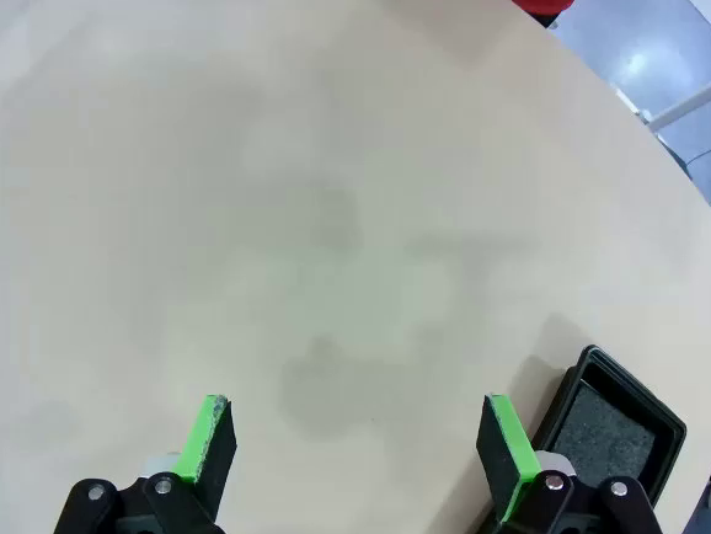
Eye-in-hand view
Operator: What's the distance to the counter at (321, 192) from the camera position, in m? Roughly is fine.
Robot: Looking through the camera, the counter at (321, 192) is about 0.27 metres away.
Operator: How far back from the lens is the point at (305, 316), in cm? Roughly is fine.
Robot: The camera is separated from the point at (305, 316) by 25 centimetres.
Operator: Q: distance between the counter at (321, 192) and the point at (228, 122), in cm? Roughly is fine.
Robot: Taking depth into account, the counter at (321, 192) and the point at (228, 122) are 8 centimetres apart.
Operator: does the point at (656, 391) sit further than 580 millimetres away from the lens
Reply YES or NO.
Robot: NO.
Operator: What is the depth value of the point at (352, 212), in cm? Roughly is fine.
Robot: The range from the camera to the point at (352, 212) is 27 centimetres.
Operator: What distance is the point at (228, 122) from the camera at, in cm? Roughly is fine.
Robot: The estimated depth of the point at (228, 122) from the camera is 26 centimetres.
